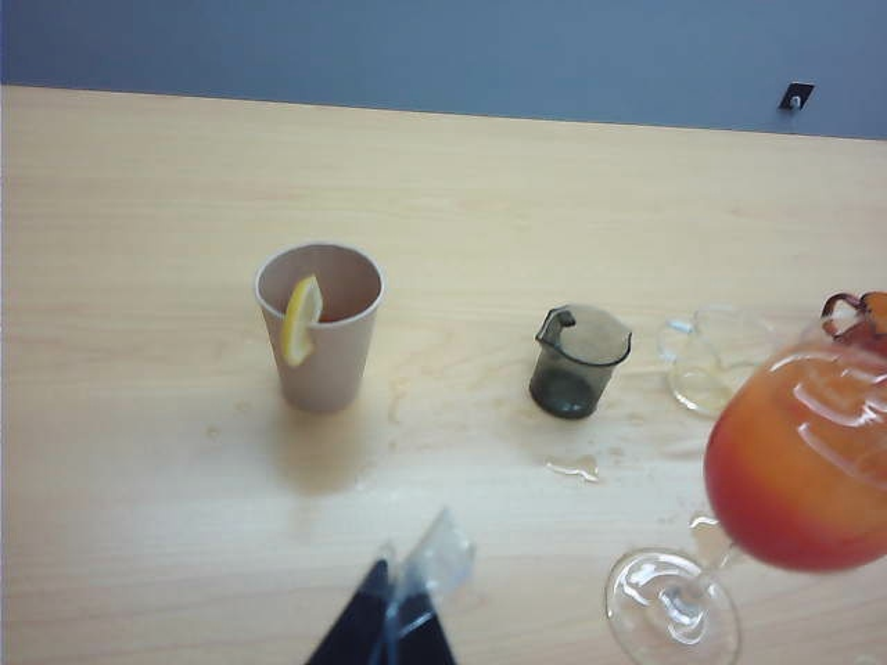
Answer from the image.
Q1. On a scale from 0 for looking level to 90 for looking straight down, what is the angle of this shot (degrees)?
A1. 44

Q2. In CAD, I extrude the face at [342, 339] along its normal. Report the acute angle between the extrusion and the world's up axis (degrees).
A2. 81

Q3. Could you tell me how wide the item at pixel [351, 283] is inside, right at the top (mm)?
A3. 68

